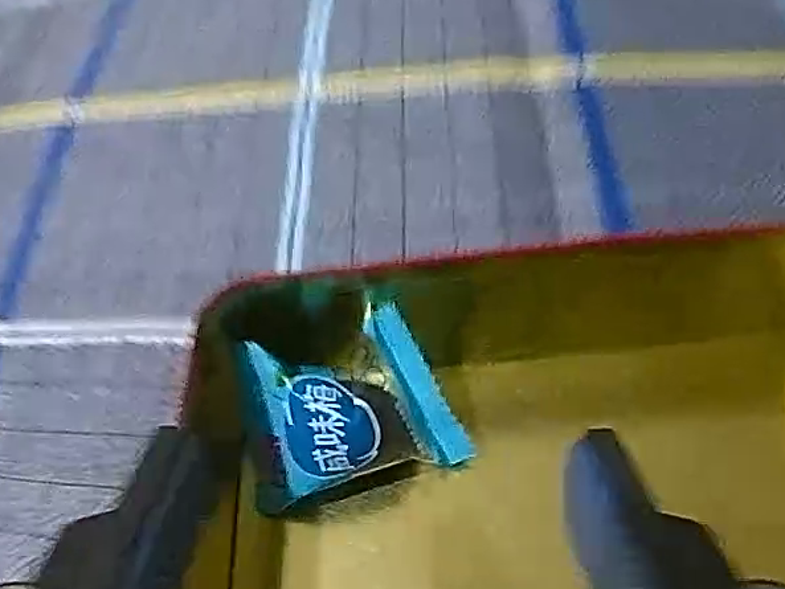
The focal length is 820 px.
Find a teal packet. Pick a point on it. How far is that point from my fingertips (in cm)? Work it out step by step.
Where the fingertips would meet: at (382, 450), depth ≈ 13.1 cm
Teal packet: at (326, 428), depth ≈ 18.5 cm
Forward = object depth − fingertip depth = 18.5 − 13.1 = 5.4 cm
Right of the fingertips ≈ -1.3 cm
Down from the fingertips ≈ 0.9 cm
Distance = √(forward² + right² + down²) = √(5.4² + (-1.3)² + 0.9²) = 5.6 cm
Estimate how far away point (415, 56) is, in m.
0.313
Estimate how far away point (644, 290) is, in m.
0.193
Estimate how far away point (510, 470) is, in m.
0.199
